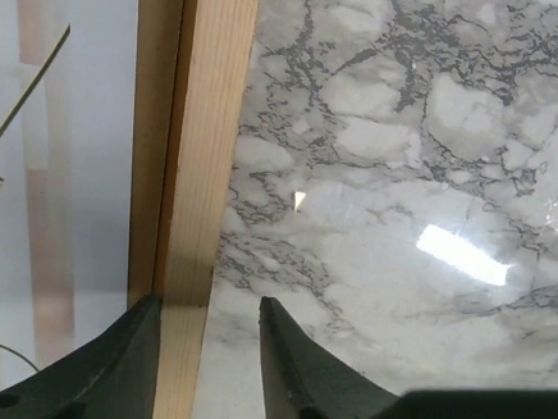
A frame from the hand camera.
From the camera's viewpoint, is the spot at pixel (x=347, y=373) closer in than the spot at pixel (x=1, y=74)?
[1] Yes
[2] No
Answer: [1] Yes
From where this photo was taken, how far away is the spot at pixel (x=170, y=194)?
[1] 7.3 cm
[2] 13.7 cm
Answer: [2] 13.7 cm
From the camera, how far is the spot at pixel (x=279, y=4)?
[1] 27.9 cm
[2] 7.1 cm
[3] 14.0 cm
Answer: [3] 14.0 cm
What depth would a depth sensor at the camera report for the spot at pixel (x=233, y=123)?
[1] 26.7 cm
[2] 13.4 cm
[3] 53.1 cm
Answer: [2] 13.4 cm
Estimate depth: the spot at pixel (x=106, y=323).
[1] 58.0 cm
[2] 8.2 cm
[3] 15.8 cm
[4] 30.3 cm
Answer: [3] 15.8 cm
how far is it the spot at pixel (x=347, y=373) to the spot at pixel (x=233, y=123)
[1] 10.6 cm
[2] 7.3 cm
Answer: [2] 7.3 cm
How far back from the lens is the spot at pixel (x=54, y=295)?
[1] 14.5 cm
[2] 5.0 cm
[3] 3.0 cm
[4] 8.6 cm
Answer: [1] 14.5 cm
How far apart are the spot at pixel (x=106, y=323) and the spot at pixel (x=54, y=295) in real space, point to point?
[1] 9.1 cm
[2] 19.1 cm
[3] 4.4 cm
[4] 2.1 cm
Answer: [4] 2.1 cm
